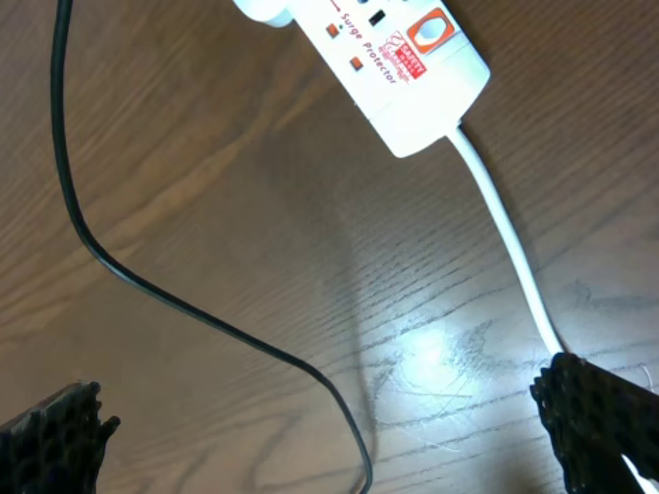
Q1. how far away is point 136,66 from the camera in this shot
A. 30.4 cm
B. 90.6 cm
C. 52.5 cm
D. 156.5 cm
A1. A

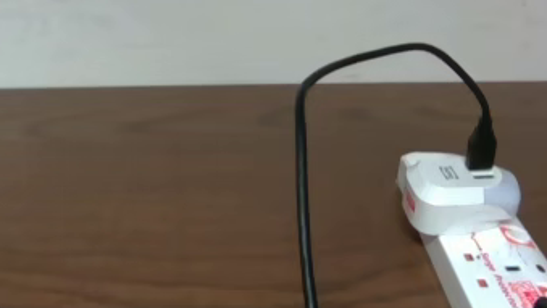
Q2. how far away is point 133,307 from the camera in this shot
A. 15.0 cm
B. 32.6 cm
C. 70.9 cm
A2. B

